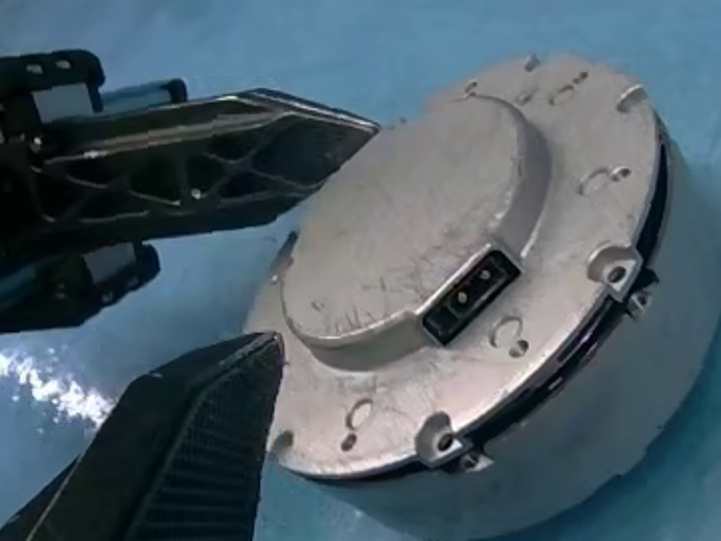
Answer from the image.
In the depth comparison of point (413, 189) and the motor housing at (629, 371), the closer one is the motor housing at (629, 371).
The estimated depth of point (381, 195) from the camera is 15.2 cm.
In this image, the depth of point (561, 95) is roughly 14.6 cm.
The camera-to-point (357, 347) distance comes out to 13.5 cm.
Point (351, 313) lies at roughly 13.7 cm from the camera.
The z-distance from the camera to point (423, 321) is 12.7 cm.
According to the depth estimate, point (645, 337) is 11.8 cm from the camera.
